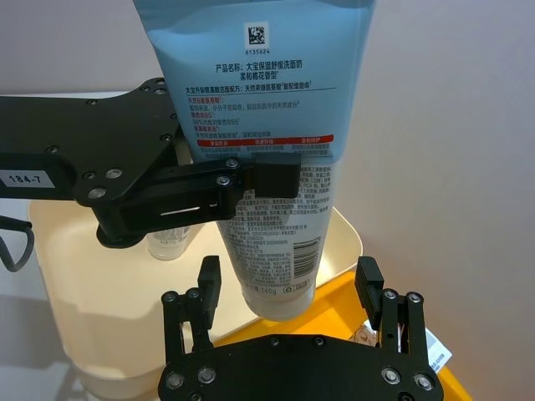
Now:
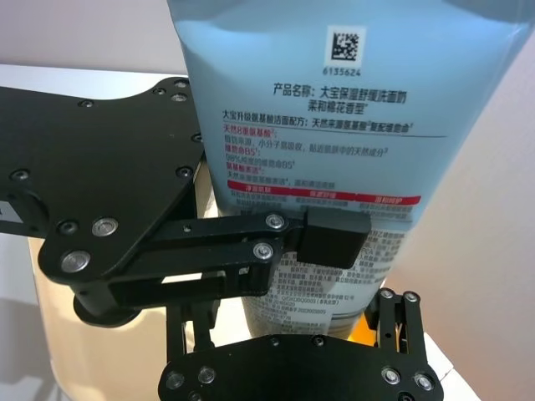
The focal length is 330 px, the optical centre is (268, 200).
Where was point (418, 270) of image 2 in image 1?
[391, 241]
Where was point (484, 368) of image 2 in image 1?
[455, 322]
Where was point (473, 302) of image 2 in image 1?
[439, 263]
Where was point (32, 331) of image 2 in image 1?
[44, 323]
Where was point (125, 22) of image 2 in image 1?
[107, 43]
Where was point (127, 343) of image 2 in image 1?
[130, 329]
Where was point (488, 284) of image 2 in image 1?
[449, 244]
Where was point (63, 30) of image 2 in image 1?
[49, 56]
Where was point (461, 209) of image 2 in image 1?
[419, 180]
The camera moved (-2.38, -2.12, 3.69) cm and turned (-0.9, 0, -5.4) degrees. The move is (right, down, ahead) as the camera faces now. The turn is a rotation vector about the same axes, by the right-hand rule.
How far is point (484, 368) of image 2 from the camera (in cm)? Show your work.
Same point in image 1: (455, 322)
Lens distortion: small
Corrected for the turn = (455, 322) rotated by (0.9, 0, 5.4) degrees = (442, 333)
Shift in x = 442 - 484 = -42 px
Pixels from centre = 442 - 268 = 174 px
Depth = (focal length × move right - pixels from centre × move ahead) / shift = (330 × (-2.38) - 174 × 3.69) / (-42) = (-785.4 - 642.06) / (-42) = -1427.46 / (-42) = 34.0 cm
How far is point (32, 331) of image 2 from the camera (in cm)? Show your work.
Same point in image 1: (44, 323)
Lens distortion: small
Corrected for the turn = (44, 323) rotated by (0.9, 0, 5.4) degrees = (35, 296)
Shift in y = 296 - 331 = -35 px
Pixels from centre = 296 - 200 = 96 px
Depth = (focal length × move down - pixels from centre × move ahead) / shift = (330 × (-2.12) - 96 × 3.69) / (-35) = (-699.6 - 354.24) / (-35) = -1053.84 / (-35) = 30.1 cm
